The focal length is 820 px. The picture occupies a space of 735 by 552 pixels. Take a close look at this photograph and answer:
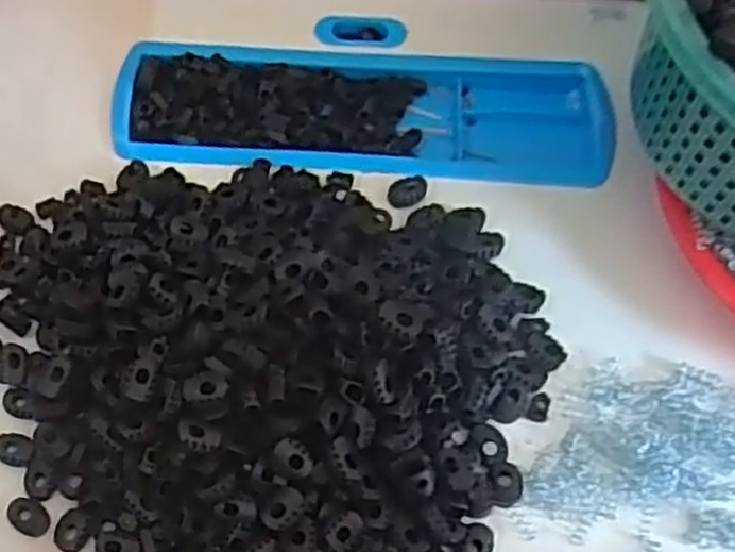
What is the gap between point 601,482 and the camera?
17.31 inches

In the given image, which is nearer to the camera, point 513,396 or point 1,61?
point 513,396

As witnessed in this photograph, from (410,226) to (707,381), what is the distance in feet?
0.576

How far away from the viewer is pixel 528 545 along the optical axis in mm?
417

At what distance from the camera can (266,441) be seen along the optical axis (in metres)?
0.378

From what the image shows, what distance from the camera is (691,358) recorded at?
1.608 ft

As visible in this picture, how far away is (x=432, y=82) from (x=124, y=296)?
274mm

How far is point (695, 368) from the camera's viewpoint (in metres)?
0.486

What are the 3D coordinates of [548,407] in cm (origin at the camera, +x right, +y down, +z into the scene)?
(9.1, 7.2, 45.9)

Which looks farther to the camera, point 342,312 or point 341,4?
point 341,4

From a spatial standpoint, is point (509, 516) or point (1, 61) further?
point (1, 61)

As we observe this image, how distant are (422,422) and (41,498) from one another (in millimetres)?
195

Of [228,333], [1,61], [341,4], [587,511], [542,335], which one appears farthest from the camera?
[341,4]

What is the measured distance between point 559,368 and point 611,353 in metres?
0.030

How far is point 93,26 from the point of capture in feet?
1.840

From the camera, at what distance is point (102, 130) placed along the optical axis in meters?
0.512

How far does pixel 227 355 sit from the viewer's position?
1.263ft

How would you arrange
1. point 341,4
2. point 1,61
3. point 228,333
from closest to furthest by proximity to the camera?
point 228,333 < point 1,61 < point 341,4

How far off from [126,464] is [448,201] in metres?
0.247

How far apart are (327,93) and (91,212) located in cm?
18.1

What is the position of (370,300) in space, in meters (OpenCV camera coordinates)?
(-0.001, 0.013, 0.411)

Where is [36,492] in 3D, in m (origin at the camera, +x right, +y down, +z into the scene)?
(-0.166, 0.108, 0.381)

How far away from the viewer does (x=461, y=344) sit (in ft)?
1.485
